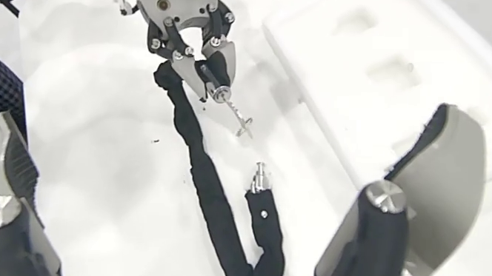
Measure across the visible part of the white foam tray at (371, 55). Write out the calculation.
Actual size ≈ 21.2 cm
Edges: (325, 134), (482, 39)
Apparent size = √((482 − 325)² + (134 − 39)²) = 184 px
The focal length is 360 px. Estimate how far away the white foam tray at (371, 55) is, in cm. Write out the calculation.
Distance from the camera = focal length × actual size / apparent size = 360 × 21.2 / 184 = 41.5 cm
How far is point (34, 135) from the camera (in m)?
0.59
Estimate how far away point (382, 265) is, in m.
0.07
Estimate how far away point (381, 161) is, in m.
0.38
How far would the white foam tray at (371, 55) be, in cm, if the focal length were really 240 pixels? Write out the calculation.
Distance from the camera = focal length × actual size / apparent size = 240 × 21.2 / 184 = 27.7 cm
